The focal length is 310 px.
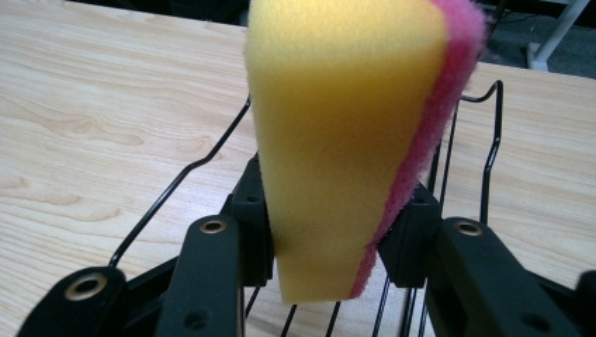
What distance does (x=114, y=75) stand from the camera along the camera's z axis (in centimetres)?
29.0

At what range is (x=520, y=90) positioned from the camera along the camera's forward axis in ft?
0.85

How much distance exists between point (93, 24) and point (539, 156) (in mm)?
456

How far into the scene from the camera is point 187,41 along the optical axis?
0.32 metres

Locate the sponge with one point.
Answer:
(343, 141)

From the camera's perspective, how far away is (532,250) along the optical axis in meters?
0.18

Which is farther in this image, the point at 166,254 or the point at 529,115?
the point at 529,115

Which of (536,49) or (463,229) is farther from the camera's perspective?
(536,49)

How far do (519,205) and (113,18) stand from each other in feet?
1.45

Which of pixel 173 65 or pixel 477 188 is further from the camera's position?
pixel 173 65

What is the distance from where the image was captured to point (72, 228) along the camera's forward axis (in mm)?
195

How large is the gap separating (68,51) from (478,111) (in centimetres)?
40.1

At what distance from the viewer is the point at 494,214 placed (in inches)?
7.54

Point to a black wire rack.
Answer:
(485,141)

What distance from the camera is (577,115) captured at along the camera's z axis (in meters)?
0.24

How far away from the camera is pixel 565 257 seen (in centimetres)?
17.4

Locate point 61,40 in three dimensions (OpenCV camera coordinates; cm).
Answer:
(-25.8, -14.1, 33.2)

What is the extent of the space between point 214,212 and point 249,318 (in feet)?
0.23

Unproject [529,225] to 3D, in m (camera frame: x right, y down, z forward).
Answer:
(0.143, 0.035, 0.187)
